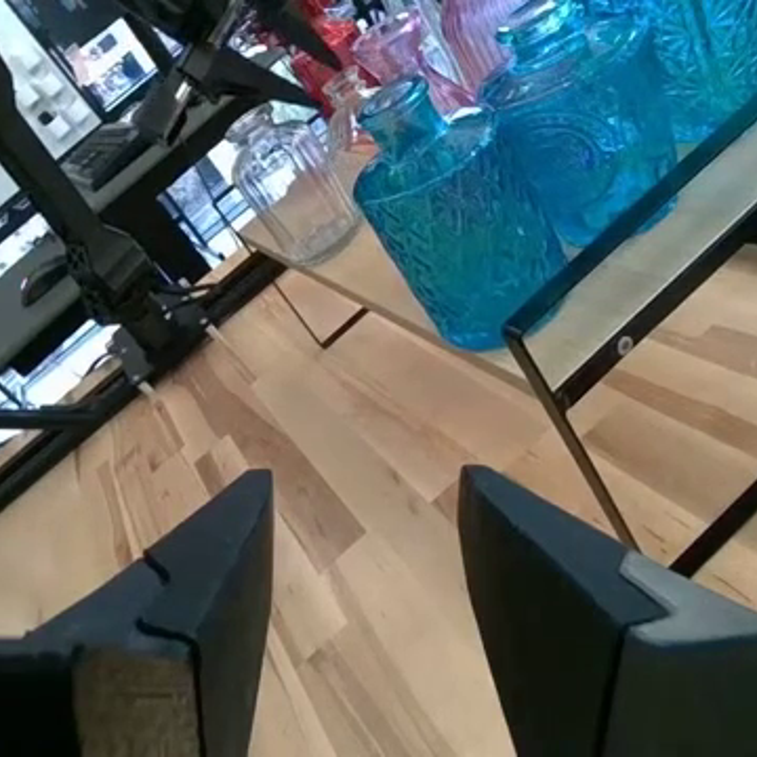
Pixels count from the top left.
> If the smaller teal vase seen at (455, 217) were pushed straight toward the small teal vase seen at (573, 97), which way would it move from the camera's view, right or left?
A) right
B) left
A) right
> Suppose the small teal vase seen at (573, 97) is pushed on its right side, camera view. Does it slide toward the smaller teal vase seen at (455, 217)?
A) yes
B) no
A) yes
